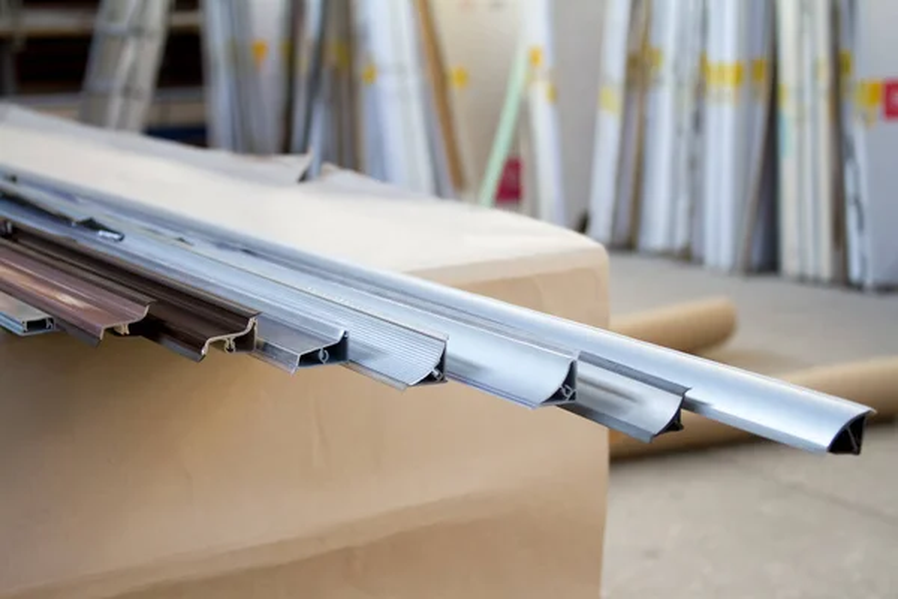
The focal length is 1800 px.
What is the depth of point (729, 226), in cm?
448.6
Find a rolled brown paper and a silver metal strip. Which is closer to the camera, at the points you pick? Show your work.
Rolled brown paper: pixel (681, 325), depth ≈ 320.1 cm
Silver metal strip: pixel (464, 339), depth ≈ 144.3 cm
Depths: 144.3 < 320.1
Closer: silver metal strip
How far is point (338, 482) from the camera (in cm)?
180.0
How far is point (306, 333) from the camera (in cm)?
145.8
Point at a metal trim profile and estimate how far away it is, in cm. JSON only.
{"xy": [605, 352], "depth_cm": 140.3}
